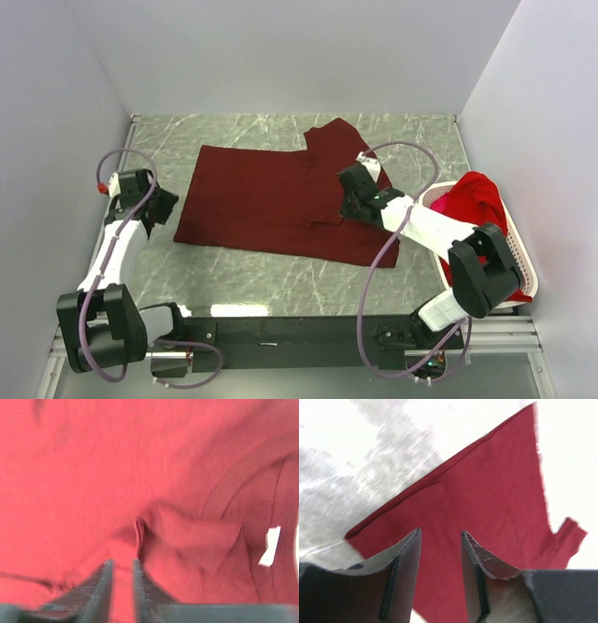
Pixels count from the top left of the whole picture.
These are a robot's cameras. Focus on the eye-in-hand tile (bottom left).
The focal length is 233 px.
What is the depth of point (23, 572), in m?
0.279
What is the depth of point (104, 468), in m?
0.244
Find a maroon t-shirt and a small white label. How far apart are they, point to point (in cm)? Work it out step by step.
Maroon t-shirt: at (55, 485), depth ≈ 25.7 cm
Small white label: at (271, 545), depth ≈ 22.0 cm
Gap in the image plane ≈ 22.8 cm
Depth gap = 25.7 - 22.0 = 3.7 cm
Distance = √(gap in the image plane² + depth gap²) = √(22.8² + 3.7²) = 23.1 cm
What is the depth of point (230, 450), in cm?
21.8
